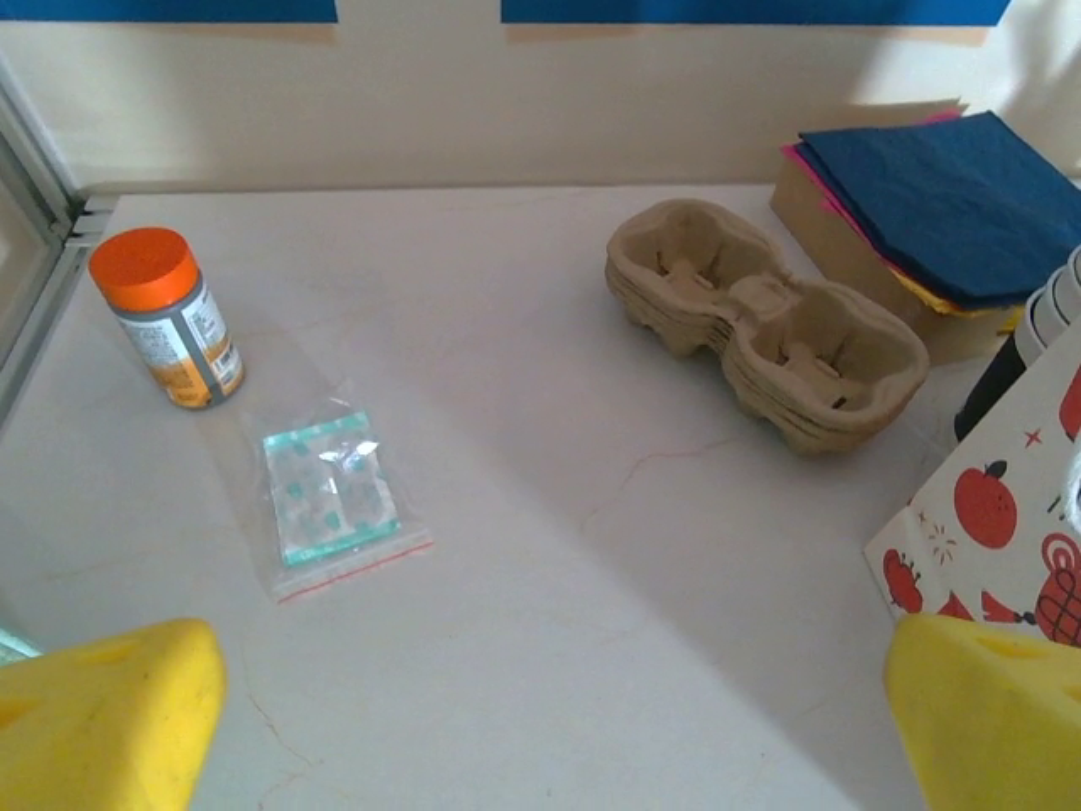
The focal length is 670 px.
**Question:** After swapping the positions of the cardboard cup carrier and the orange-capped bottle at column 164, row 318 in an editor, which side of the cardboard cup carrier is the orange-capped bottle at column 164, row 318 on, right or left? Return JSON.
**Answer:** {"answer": "right"}

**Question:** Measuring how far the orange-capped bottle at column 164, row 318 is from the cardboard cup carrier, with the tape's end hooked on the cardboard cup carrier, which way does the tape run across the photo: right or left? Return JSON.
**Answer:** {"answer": "left"}

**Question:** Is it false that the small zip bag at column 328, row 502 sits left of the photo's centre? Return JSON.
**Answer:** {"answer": "no"}

